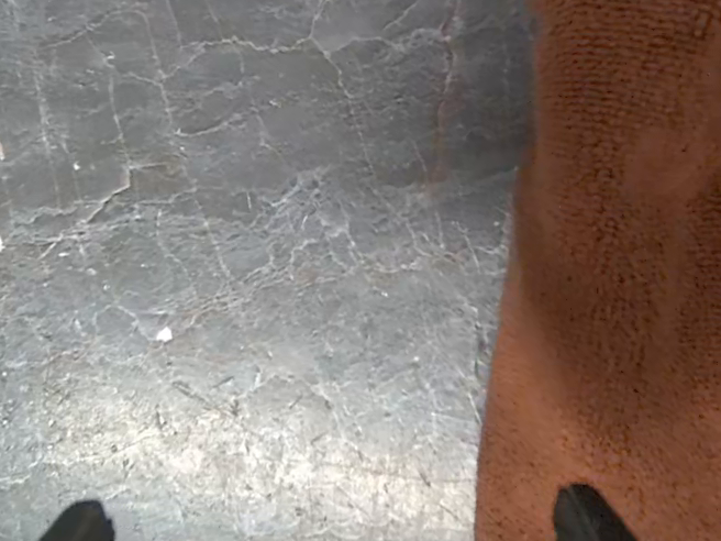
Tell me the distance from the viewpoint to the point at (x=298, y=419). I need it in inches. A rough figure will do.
8

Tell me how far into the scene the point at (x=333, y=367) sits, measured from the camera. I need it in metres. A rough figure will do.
0.19

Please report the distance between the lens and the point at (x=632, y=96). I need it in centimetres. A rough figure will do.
13

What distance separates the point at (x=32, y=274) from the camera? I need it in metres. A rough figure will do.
0.20

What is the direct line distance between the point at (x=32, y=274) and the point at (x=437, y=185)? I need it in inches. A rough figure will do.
4

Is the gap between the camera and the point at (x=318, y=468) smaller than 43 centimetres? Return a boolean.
true

